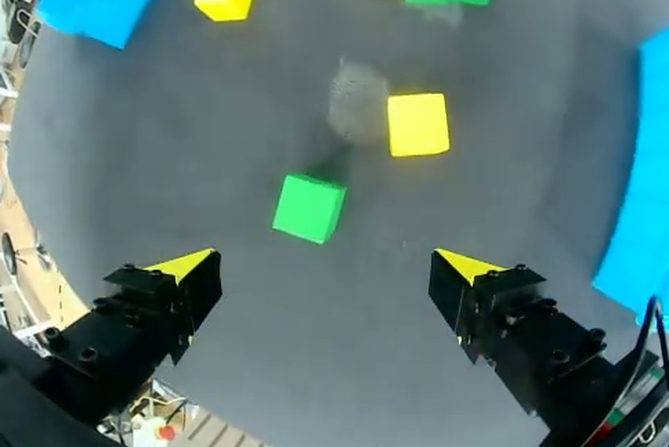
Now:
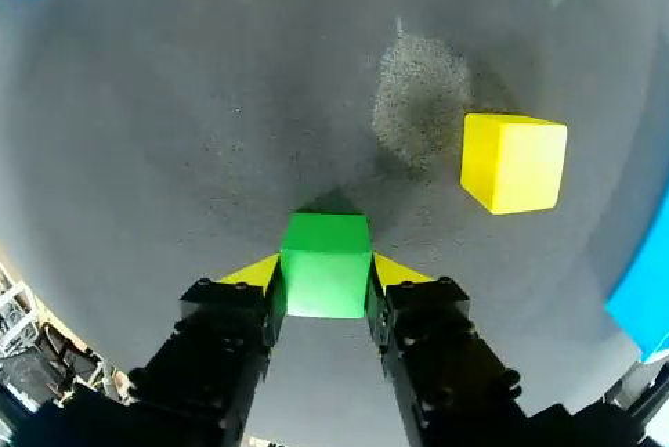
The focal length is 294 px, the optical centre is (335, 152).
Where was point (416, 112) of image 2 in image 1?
[355, 110]
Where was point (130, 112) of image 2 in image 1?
[186, 124]
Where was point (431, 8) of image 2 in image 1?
[361, 49]
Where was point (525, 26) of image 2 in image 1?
[429, 47]
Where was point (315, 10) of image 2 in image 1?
[295, 59]
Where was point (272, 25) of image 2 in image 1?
[272, 70]
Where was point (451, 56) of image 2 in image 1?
[375, 74]
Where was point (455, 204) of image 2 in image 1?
[391, 172]
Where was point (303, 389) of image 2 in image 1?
[291, 363]
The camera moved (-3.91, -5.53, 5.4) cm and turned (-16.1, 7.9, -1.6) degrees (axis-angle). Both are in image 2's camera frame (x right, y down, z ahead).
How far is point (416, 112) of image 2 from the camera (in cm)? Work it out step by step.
Same point in image 1: (355, 110)
Lens distortion: small
Without the rotation = (355, 110) rotated by (16.1, -7.9, 1.6) degrees = (317, 20)
Parallax in x = 317 − 416 = -99 px
Pixels from centre = 317 − 335 = -18 px
Depth = (focal length × move right − pixels from centre × move ahead) / parallax = (294 × (-3.91) − (-18) × 5.4) / (-99) = (-1149.54 − (-97.2)) / (-99) = -1052.34 / (-99) = 10.6 cm
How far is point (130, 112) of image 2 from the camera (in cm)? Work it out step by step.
Same point in image 1: (186, 124)
Lens distortion: too large to triangulate
Depth by eye ≈ 10.5 cm
